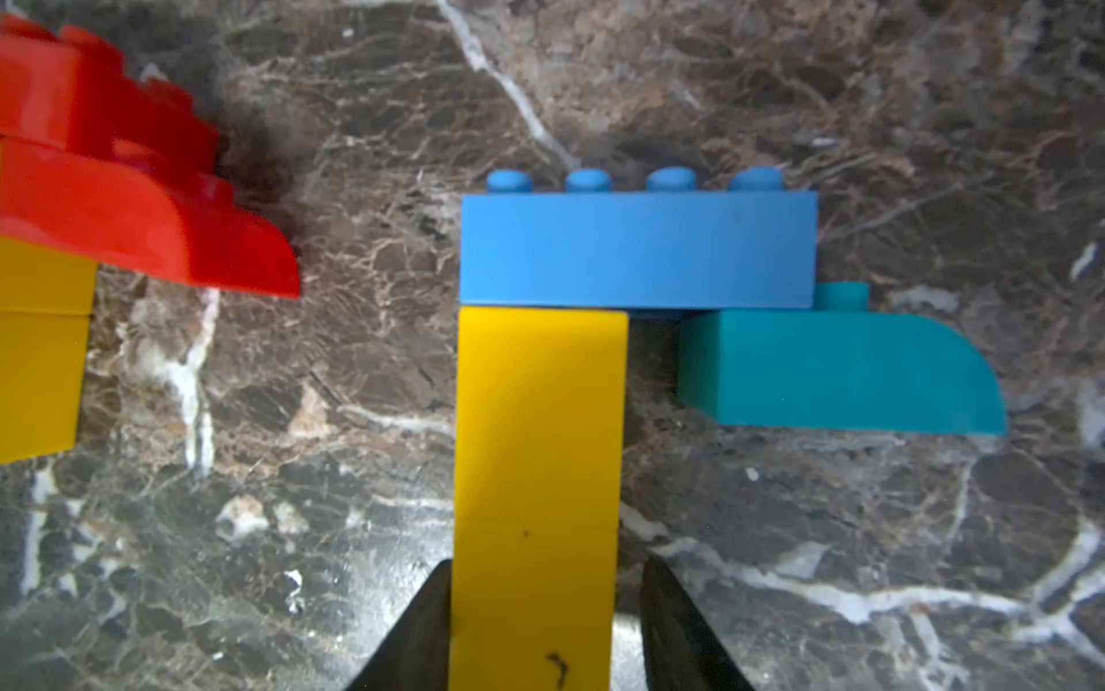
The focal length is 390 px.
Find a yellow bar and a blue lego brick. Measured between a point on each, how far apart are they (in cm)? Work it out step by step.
Yellow bar: at (543, 361), depth ≈ 7.3 cm
Blue lego brick: at (669, 246), depth ≈ 7.1 cm
Difference across the image ≈ 3.0 cm
Depth difference = 7.3 - 7.1 = 0.2 cm
Straight-line distance = √(difference across the image² + depth difference²) = √(3.0² + 0.2²) = 3.0 cm
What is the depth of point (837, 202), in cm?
9.6
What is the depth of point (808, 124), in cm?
9.6
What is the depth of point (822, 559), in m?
0.10
